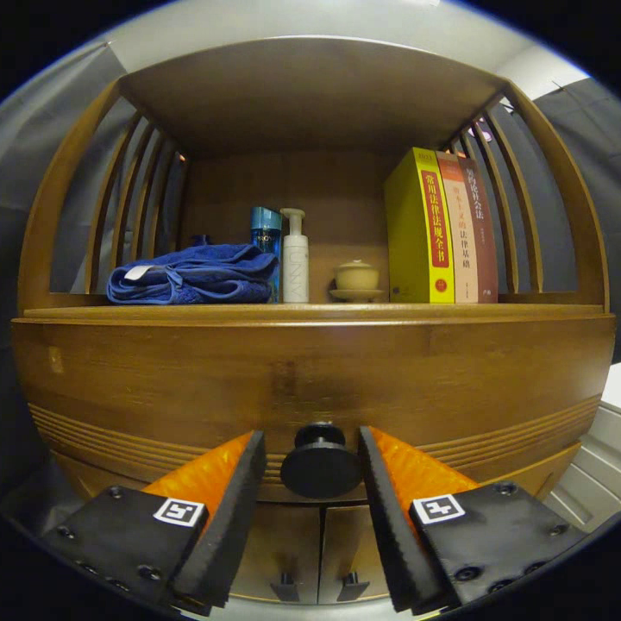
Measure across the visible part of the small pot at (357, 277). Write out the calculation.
True span ≈ 7.2 cm
Edges: (335, 274), (379, 274)
Span in the image = 379 - 335 = 44 px
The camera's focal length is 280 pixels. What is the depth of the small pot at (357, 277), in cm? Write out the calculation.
Depth = focal length × true span / span in the image = 280 × 7.2 / 44 = 45.8 cm
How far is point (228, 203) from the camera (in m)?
0.52
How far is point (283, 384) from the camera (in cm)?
16.1
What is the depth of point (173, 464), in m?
0.16
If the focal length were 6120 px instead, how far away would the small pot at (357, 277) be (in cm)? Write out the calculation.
Depth = focal length × true span / span in the image = 6120 × 7.2 / 44 = 1001.5 cm
